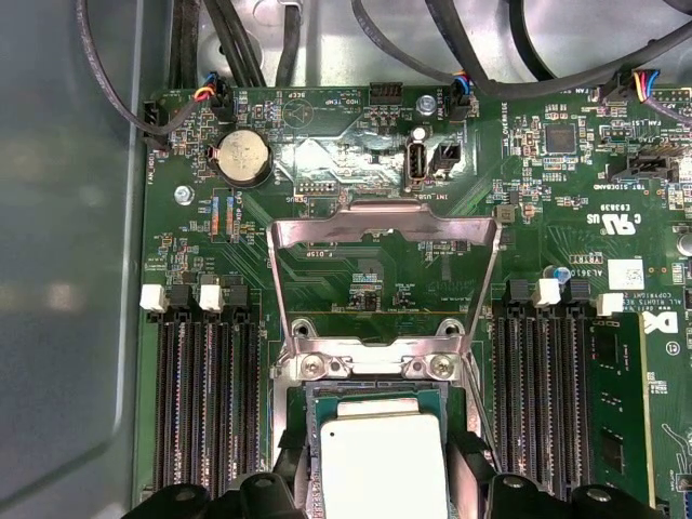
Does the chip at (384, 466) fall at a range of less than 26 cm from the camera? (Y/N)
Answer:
Y
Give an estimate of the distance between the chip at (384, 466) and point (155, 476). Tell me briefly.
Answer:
Somewhere around 8.4 cm.
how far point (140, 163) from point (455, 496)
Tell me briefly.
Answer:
16.3 cm
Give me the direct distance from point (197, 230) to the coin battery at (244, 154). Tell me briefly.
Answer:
Estimated: 3.5 cm.
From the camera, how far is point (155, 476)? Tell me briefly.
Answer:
Maybe 15.5 cm.
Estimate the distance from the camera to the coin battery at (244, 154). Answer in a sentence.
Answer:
The coin battery at (244, 154) sits about 16.2 cm away.
